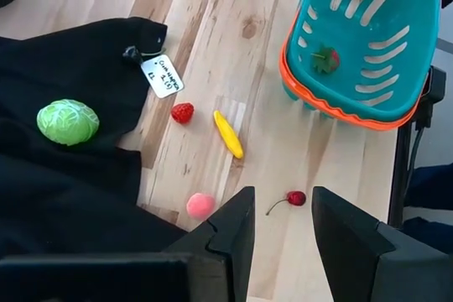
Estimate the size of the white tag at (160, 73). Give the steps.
Real span ≈ 5.0 cm
Edges: (152, 59), (172, 93)
Span in pixels = sqrt((172 - 152)^2 + (93 - 59)^2) = 39 px
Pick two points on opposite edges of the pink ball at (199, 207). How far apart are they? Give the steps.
Real span ≈ 2.9 cm
Edges: (194, 218), (205, 195)
Span in pixels = sqrt((205 - 194)^2 + (218 - 195)^2) = 25 px
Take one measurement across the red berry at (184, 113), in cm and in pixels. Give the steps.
Real span ≈ 2.4 cm
Edges: (171, 113), (192, 113)
Span in pixels = 192 - 171 = 21 px
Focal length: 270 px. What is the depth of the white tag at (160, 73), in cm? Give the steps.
Depth = focal length * real span / span in pixels = 270 * 5.0 / 39 = 34.6 cm
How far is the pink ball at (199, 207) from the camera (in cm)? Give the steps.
Depth = focal length * real span / span in pixels = 270 * 2.9 / 25 = 31.3 cm
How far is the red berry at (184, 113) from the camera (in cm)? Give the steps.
Depth = focal length * real span / span in pixels = 270 * 2.4 / 21 = 30.9 cm
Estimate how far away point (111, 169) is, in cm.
30.1
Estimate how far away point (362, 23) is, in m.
0.424
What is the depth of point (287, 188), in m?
0.353
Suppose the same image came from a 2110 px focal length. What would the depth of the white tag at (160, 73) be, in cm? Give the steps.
Depth = focal length * real span / span in pixels = 2110 * 5.0 / 39 = 270.5 cm
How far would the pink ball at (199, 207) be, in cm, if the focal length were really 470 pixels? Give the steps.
Depth = focal length * real span / span in pixels = 470 * 2.9 / 25 = 54.5 cm
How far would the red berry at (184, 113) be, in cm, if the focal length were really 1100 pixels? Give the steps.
Depth = focal length * real span / span in pixels = 1100 * 2.4 / 21 = 125.7 cm
